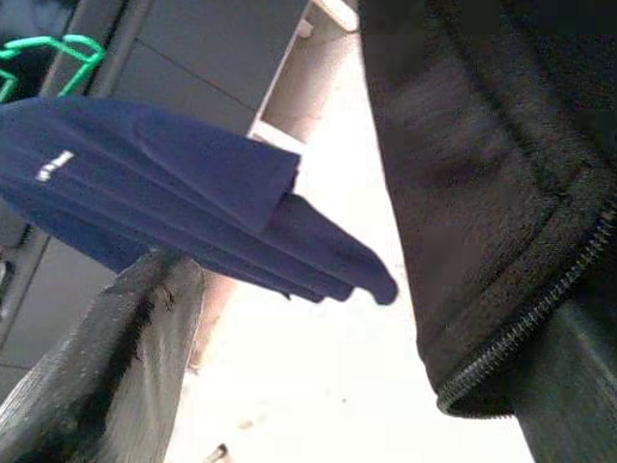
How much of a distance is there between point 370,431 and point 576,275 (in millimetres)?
876

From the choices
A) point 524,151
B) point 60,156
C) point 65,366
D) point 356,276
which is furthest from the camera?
point 356,276

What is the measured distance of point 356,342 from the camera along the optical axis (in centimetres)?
94.5

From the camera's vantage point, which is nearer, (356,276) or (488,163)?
(488,163)

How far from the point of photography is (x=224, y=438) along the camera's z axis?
3.658 feet

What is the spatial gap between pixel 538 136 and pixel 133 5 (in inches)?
39.29

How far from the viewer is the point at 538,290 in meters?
0.07

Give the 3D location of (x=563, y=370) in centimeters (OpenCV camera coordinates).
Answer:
(3.8, 2.1, 7.1)

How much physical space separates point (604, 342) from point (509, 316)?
14 millimetres

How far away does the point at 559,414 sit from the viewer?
72 millimetres

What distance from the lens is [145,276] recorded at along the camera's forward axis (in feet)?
0.26

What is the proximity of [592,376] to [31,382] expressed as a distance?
74 millimetres

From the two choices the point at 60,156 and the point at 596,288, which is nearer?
the point at 596,288

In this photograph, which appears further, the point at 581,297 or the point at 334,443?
the point at 334,443

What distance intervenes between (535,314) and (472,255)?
0.057 ft

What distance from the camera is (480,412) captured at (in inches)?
3.58

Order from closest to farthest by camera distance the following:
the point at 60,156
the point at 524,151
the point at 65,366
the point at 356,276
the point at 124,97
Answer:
the point at 65,366, the point at 524,151, the point at 60,156, the point at 356,276, the point at 124,97

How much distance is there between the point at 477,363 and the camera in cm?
8.1

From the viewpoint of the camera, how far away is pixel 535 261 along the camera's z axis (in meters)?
0.08

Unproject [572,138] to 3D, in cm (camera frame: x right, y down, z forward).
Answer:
(4.5, -1.6, 8.2)

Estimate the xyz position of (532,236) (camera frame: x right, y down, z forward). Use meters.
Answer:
(0.036, 0.001, 0.078)

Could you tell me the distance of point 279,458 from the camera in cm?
97.9
